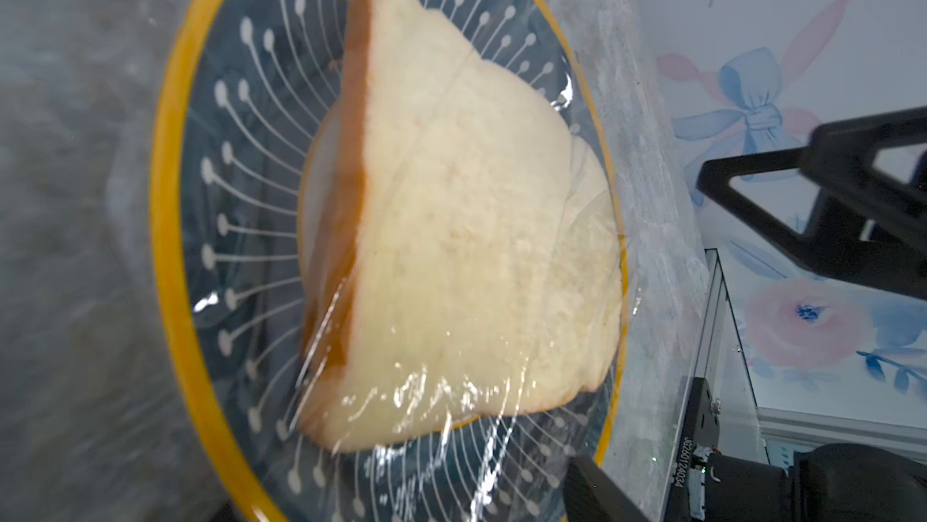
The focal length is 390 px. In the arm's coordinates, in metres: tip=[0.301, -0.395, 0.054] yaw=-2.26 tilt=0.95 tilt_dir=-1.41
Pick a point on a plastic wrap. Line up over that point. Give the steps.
Plastic wrap: pixel (426, 395)
Where the gripper would land: (348, 437)
Error right in the picture ≈ -0.005 m (measured in the arm's xy plane; from this camera angle, the point appears right of the landing spot)
Error up in the picture ≈ 0.018 m
Picture right, in the arm's axes = (cos(yaw), sin(yaw)) = (cos(-2.26), sin(-2.26)) = (-0.636, -0.772)
Picture up, in the arm's axes = (-sin(yaw), cos(yaw)) = (0.772, -0.636)
Move = error right · picture right + error up · picture up = -0.005 · (-0.636, -0.772) + 0.018 · (0.772, -0.636) = (0.017, -0.008) m
Target = tip + move = (0.301, -0.395) + (0.017, -0.008) = (0.318, -0.403) m
Length of the move = √(0.017² + (-0.008)²) = 0.019 m
Lined up before moving (within 0.02 m)? 0.019 < 0.02, so yes
